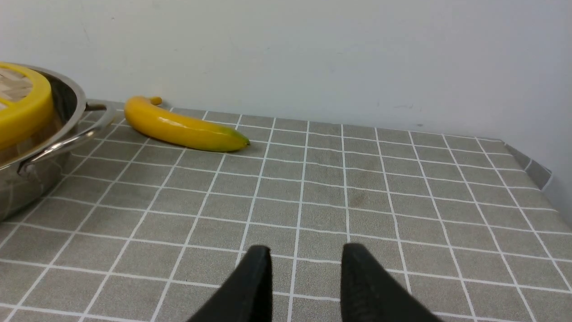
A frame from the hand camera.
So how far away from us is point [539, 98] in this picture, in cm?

55.8 cm.

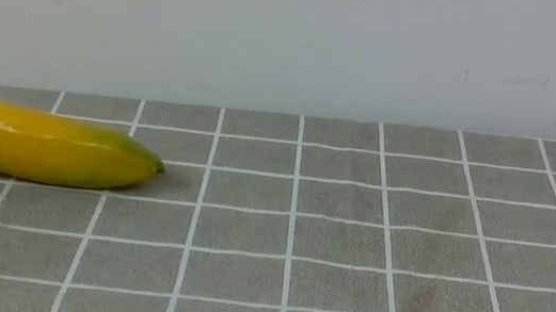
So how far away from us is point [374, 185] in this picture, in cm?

52.9 cm.

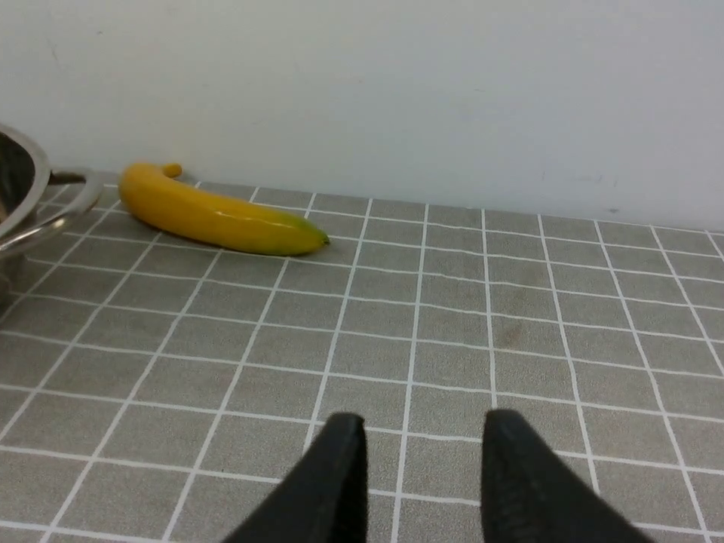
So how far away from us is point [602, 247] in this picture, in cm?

54.0 cm.

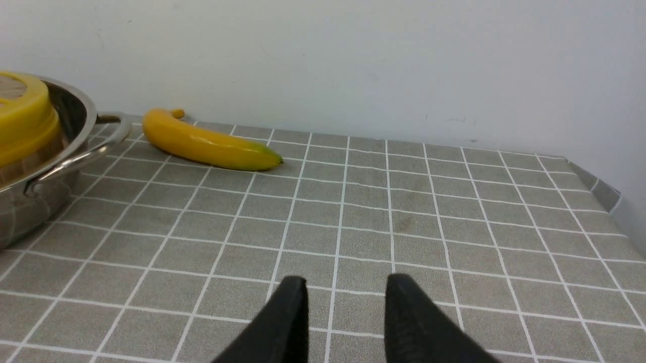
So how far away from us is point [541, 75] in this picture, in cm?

54.3 cm.

